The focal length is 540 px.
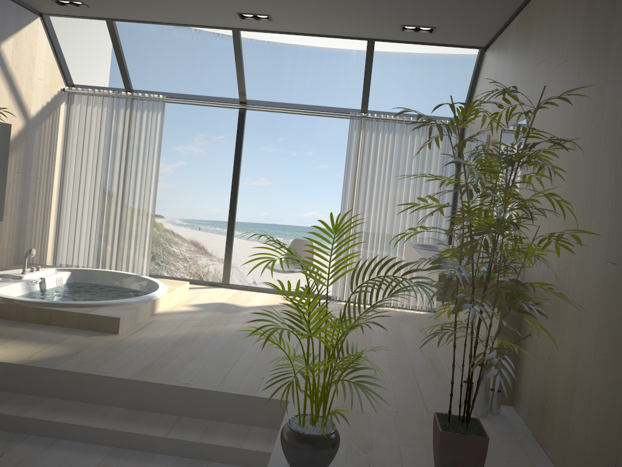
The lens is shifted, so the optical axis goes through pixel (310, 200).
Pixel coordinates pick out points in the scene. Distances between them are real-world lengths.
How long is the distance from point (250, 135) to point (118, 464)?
45.8ft

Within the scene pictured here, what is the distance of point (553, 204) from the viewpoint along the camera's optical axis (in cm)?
201

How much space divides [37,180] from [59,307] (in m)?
2.31

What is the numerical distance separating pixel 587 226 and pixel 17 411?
3134 millimetres

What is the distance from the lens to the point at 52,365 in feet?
10.7

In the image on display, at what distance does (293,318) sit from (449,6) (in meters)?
2.97

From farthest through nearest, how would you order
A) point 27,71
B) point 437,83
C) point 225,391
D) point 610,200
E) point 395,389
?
point 437,83
point 27,71
point 395,389
point 225,391
point 610,200

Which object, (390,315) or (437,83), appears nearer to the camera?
(390,315)

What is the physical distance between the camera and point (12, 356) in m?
3.33

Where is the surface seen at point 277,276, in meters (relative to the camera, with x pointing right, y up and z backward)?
(-1.01, -2.31, -16.43)

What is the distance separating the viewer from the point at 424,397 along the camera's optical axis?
131 inches

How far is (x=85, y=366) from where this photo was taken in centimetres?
329

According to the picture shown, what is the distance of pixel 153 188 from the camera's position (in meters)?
6.12

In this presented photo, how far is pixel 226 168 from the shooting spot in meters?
16.1

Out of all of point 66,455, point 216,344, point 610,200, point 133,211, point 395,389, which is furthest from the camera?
point 133,211

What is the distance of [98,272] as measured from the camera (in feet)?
18.4

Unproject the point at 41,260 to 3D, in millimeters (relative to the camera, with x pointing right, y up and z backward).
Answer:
(-3051, -670, -6076)

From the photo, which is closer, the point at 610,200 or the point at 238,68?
the point at 610,200

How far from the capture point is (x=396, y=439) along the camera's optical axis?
2.72m

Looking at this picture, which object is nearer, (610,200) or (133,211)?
(610,200)

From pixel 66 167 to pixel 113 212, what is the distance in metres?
0.75

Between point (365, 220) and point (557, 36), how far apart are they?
3.08 meters

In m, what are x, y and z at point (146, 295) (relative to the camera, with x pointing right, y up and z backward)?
(-1.42, -0.82, -4.64)
